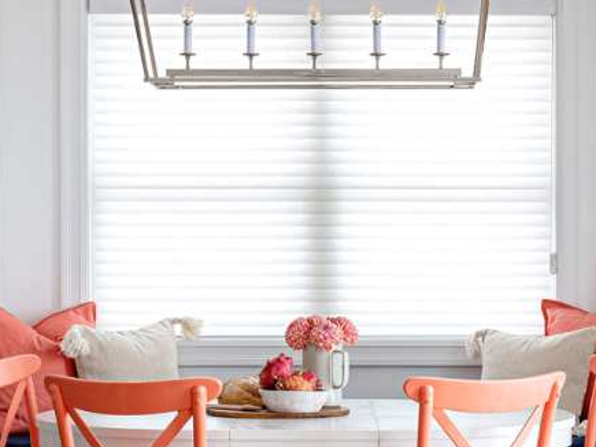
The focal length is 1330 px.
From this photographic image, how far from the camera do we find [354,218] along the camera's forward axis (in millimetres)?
4794

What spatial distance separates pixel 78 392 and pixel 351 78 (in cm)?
124

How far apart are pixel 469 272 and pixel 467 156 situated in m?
0.42

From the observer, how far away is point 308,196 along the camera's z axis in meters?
4.81

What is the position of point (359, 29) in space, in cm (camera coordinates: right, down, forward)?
(22, -70, 480)

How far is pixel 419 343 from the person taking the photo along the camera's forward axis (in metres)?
4.70

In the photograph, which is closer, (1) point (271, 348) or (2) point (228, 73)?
(2) point (228, 73)

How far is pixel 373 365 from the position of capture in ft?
15.5

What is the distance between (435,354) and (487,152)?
752 millimetres

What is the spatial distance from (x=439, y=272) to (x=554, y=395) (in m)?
1.61

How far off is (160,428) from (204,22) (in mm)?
2008

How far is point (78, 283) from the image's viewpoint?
4.78m

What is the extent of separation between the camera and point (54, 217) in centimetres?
481

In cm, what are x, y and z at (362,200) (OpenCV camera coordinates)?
(23, -8, 480)

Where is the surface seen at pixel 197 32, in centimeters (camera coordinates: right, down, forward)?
(-35, -68, 484)

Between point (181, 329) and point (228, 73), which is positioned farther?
point (181, 329)

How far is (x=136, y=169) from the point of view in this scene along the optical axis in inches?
191

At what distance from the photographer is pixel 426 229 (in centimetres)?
479

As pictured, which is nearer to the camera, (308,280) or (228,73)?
(228,73)

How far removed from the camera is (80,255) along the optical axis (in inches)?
189

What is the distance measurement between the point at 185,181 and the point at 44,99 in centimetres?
57
